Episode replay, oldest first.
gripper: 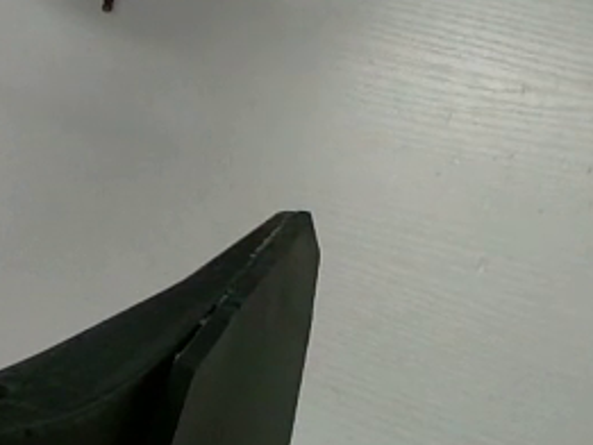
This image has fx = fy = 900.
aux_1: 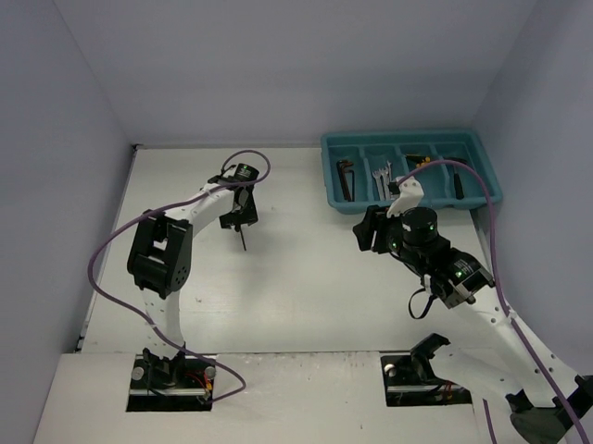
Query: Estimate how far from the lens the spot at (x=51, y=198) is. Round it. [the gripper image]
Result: 49 cm.
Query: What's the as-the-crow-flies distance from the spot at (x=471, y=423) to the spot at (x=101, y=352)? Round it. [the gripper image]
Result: The distance is about 32 cm.
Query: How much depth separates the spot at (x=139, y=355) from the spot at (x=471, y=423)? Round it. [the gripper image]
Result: The gap is 30 cm.
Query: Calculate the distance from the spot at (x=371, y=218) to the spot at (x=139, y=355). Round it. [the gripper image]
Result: Roughly 33 cm.
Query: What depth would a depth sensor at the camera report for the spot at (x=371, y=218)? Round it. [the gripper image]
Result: Its depth is about 42 cm.
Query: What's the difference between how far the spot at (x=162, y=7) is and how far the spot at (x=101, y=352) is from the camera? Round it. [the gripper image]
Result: By about 39 cm.
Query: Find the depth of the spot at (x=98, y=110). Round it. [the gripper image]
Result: About 49 cm from the camera.
